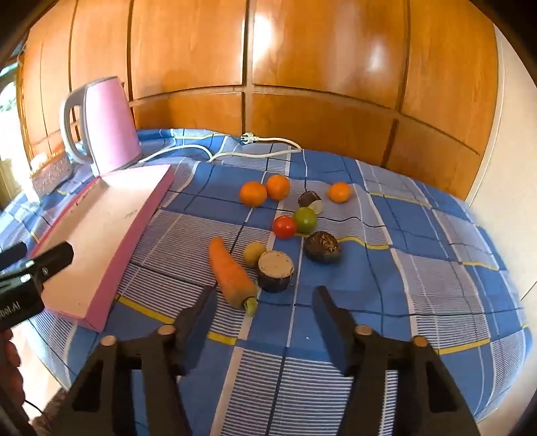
Tell me the move, in the camera's own directions (left/right, up/down, forward/back), that brings the tray at pixel (141,228) to where the green fruit at pixel (304,220) is. [metres]
Answer: right by 0.210 m, then up by 0.010 m, then forward by 0.020 m
Imagine sliding the green fruit at pixel (304,220) to where the red tomato at pixel (284,227) is: how far left/right, up/down and forward/back does it go, by the camera's axes? [metres]
Answer: left by 0.026 m, then down by 0.010 m, then back by 0.008 m
Taking the tray at pixel (141,228) as the fixed target, in which direction, right or left, must the carrot travel within the frame?
Answer: left
If the small yellowish fruit at pixel (254,253) stays put, which way does the tray at pixel (141,228) go to reach it, right or left?
Answer: right
Based on the photo, is the red tomato at pixel (284,227) too wide to grip with fingers that open to 0.01 m? (yes/no)
Answer: yes
